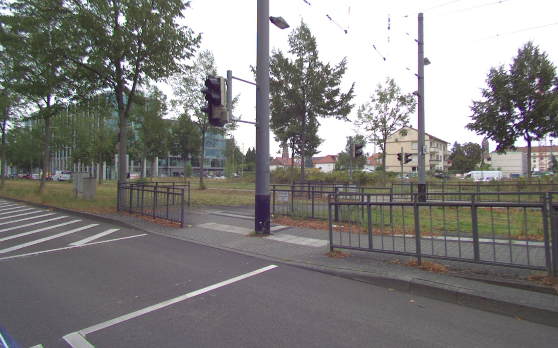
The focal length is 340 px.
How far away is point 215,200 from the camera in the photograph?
15.6m

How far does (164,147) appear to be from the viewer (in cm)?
5364

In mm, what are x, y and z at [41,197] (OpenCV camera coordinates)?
(-12009, 1155, 16635)

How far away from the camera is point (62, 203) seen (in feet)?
42.4

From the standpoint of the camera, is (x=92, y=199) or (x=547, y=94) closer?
(x=92, y=199)

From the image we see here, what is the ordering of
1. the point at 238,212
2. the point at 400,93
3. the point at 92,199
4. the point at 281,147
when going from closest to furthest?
the point at 238,212, the point at 92,199, the point at 400,93, the point at 281,147

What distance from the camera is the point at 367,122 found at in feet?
91.6

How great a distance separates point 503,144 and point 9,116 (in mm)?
36803

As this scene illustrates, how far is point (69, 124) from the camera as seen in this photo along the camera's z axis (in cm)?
4465

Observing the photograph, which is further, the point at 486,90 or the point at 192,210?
the point at 486,90

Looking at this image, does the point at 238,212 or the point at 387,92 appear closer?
the point at 238,212

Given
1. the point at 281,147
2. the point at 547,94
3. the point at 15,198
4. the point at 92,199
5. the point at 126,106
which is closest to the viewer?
the point at 126,106

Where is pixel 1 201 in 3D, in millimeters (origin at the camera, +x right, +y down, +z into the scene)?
(-13628, 1335, 16057)

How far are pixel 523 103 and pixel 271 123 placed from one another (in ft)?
73.2

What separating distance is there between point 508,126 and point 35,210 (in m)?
27.6

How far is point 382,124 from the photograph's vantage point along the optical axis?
30.2 m

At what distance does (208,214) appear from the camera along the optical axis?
10518 millimetres

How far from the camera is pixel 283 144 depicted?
36.9m

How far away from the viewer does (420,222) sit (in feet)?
28.3

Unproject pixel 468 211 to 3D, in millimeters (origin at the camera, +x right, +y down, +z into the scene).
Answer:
(6391, 1218, 11745)

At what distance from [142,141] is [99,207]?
150 feet

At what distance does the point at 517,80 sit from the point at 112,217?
25602 millimetres

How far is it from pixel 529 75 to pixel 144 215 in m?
24.5
